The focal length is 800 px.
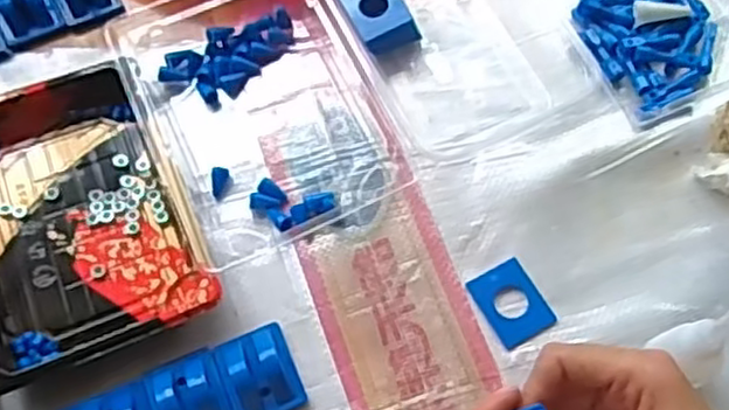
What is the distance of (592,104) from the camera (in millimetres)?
465

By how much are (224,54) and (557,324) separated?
0.248 meters

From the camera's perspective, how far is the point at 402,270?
421 mm

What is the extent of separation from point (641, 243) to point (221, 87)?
0.257 meters

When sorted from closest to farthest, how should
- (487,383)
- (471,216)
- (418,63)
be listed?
(487,383) < (471,216) < (418,63)

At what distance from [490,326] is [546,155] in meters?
0.108

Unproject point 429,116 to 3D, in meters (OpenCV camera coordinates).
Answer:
(0.039, -0.052, 0.470)

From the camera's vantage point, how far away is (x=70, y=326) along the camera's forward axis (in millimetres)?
422

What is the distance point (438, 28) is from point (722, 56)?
0.177 metres

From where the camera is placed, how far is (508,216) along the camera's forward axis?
43.3 cm

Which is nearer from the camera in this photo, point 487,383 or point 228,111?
point 487,383

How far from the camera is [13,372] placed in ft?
1.306

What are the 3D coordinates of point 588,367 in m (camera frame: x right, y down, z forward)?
(0.096, 0.069, 0.333)

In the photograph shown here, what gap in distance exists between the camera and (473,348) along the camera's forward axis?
400 millimetres

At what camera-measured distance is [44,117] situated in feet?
1.554

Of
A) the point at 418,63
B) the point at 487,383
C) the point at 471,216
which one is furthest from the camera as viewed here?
the point at 418,63

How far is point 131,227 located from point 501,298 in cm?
20.0

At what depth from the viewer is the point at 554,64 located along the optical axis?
1.576 ft

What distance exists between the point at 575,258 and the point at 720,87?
0.146 metres

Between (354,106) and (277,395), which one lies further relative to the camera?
(354,106)

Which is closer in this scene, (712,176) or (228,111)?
(712,176)

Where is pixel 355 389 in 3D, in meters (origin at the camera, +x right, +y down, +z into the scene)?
(-0.003, 0.091, 0.397)

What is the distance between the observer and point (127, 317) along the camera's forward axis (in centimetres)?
42.1
